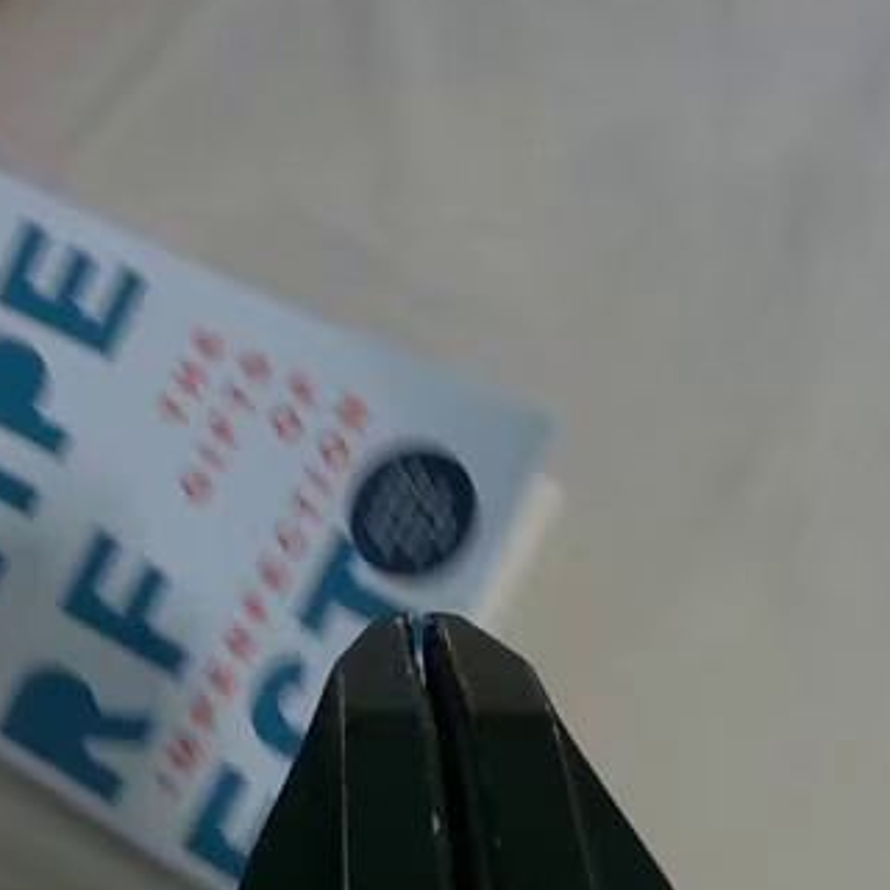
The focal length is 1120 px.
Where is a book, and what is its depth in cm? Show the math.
Pixel: (104, 502)
Endpoints: (25, 772), (248, 290)
Size in pixels = √((248 − 25)² + (772 − 290)²) = 531 px
Actual size ≈ 14.5 cm
Distance = focal length × actual size / size in pixels = 1120 × 14.5 / 531 = 30.6 cm
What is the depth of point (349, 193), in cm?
39.3
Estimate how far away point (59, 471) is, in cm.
30.9
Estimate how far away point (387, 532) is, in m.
0.28
